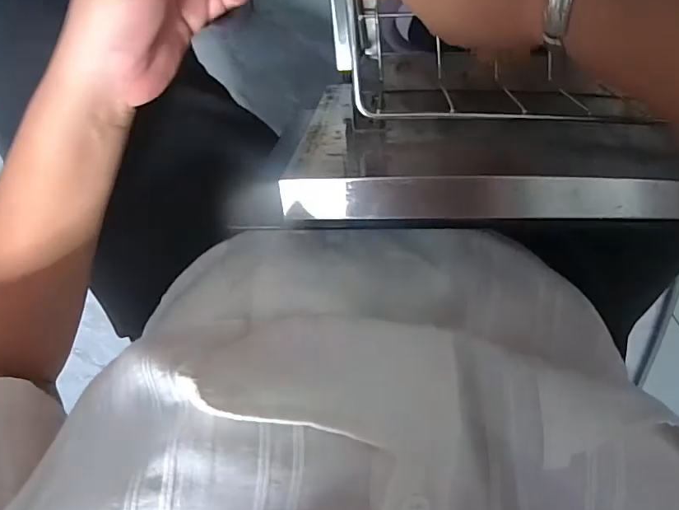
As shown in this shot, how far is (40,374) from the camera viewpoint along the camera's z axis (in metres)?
0.278

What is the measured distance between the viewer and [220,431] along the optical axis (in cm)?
14.3

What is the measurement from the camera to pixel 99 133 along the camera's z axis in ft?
0.792

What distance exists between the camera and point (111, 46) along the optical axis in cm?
21.0

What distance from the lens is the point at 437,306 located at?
0.241m

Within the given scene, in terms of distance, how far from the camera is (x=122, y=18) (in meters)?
0.203

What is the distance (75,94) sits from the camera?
8.55 inches

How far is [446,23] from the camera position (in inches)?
8.08

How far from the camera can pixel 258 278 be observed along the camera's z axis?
0.247 meters
